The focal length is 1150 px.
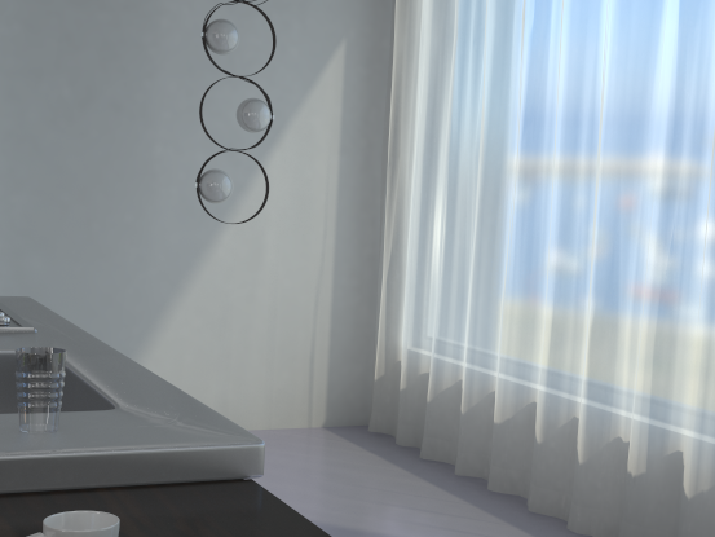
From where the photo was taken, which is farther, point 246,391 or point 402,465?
point 246,391

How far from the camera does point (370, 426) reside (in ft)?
20.5

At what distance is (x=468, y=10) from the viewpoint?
5.49 m

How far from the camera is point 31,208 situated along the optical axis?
5.72 m

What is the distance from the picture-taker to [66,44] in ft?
18.8

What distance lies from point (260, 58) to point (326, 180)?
73 cm

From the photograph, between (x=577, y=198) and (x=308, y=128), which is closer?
(x=577, y=198)

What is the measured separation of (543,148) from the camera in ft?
16.1

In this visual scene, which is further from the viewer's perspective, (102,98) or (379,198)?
(379,198)

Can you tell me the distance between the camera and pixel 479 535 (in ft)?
14.6

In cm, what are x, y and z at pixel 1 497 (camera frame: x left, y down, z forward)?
(47, 31, 156)

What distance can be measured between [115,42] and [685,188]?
3.07 m

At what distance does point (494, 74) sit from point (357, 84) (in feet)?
4.31

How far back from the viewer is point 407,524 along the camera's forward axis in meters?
4.55

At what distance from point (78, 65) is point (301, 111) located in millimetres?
1176

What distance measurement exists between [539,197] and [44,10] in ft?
8.42

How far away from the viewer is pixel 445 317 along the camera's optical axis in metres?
5.58

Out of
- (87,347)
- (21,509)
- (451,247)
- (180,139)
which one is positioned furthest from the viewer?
(180,139)

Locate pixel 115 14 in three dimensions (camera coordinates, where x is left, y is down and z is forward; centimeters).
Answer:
(118, -124, 581)

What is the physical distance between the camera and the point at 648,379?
413cm

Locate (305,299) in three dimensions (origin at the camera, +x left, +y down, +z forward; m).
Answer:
(0.28, 0.17, 6.34)

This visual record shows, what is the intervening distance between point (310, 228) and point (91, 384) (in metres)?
4.19

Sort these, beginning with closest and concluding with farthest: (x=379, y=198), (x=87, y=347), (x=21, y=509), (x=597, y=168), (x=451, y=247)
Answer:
(x=21, y=509) → (x=87, y=347) → (x=597, y=168) → (x=451, y=247) → (x=379, y=198)
